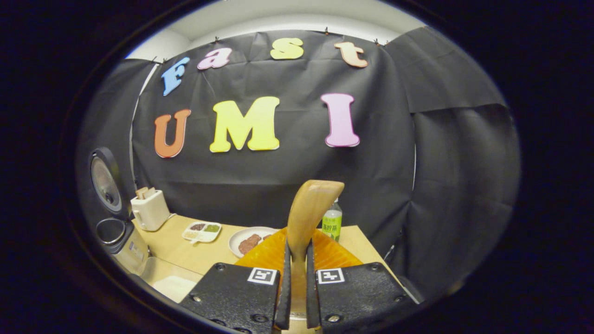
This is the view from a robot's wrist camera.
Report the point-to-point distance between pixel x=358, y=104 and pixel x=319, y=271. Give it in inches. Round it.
32

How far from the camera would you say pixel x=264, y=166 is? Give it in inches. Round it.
27

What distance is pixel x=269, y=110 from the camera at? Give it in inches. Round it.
27

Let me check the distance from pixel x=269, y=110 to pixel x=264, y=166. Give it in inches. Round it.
13

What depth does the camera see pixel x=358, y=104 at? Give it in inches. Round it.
26

